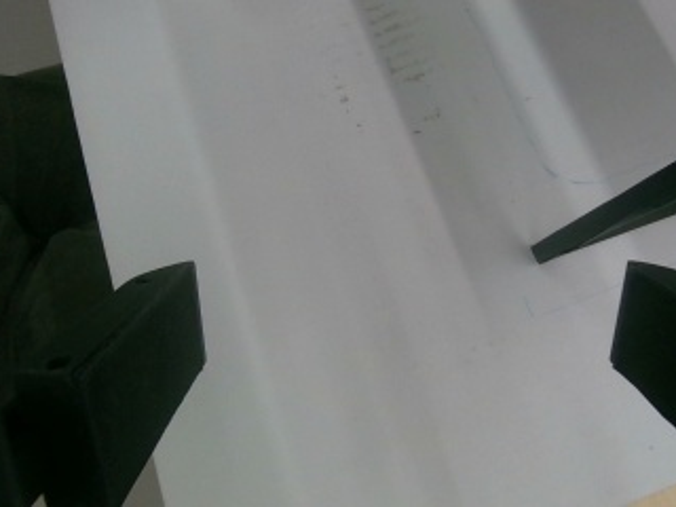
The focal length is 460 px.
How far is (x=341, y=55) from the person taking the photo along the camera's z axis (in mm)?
363

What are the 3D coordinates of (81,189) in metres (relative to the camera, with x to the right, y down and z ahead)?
(-0.273, -0.069, 0.503)

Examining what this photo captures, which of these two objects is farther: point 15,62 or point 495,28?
point 15,62

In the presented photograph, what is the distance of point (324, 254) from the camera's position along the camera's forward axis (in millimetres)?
325

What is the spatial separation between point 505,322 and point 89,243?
0.423m

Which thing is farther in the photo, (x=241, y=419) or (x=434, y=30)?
(x=434, y=30)

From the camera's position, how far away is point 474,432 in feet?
0.976

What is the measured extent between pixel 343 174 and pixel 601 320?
21.3 cm

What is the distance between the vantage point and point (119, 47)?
14.25 inches

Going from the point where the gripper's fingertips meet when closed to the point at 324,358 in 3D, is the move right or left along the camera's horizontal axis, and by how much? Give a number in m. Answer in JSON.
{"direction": "left", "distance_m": 0.024}

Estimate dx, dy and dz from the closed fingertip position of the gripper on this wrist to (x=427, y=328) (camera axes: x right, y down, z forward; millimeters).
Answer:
(47, 43, 202)

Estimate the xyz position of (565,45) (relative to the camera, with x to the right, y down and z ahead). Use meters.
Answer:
(0.188, -0.172, 0.368)

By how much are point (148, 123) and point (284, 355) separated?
0.652ft

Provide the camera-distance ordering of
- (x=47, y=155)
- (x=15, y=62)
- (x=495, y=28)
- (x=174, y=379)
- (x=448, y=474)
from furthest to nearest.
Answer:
(x=15, y=62)
(x=47, y=155)
(x=495, y=28)
(x=448, y=474)
(x=174, y=379)

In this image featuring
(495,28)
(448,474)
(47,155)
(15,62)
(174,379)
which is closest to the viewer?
(174,379)

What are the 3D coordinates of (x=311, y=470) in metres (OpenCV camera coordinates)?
(-0.016, 0.138, 0.292)

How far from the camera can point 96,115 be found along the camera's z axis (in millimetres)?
347

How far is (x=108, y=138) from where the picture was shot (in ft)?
1.127

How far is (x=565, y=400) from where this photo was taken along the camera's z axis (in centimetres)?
30.3

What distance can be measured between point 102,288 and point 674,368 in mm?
497

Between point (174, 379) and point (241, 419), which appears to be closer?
point (174, 379)

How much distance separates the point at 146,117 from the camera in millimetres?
348

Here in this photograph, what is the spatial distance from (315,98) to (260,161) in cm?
6.6

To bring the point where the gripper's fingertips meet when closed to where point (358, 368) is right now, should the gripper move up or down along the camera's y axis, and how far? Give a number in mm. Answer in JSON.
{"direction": "down", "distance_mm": 69}

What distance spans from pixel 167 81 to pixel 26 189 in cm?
23.9

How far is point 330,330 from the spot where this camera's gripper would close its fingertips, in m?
0.207

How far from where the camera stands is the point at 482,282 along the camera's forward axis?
1.054 feet
